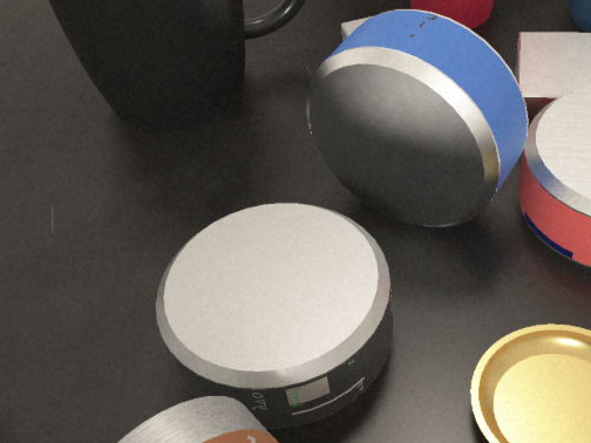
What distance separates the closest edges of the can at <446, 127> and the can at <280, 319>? around 2.9 cm
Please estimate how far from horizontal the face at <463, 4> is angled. around 83°
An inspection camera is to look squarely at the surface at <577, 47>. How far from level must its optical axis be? around 90°
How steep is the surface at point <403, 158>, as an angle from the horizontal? around 90°
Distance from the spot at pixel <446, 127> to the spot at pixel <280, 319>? around 9.1 cm
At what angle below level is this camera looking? around 45°
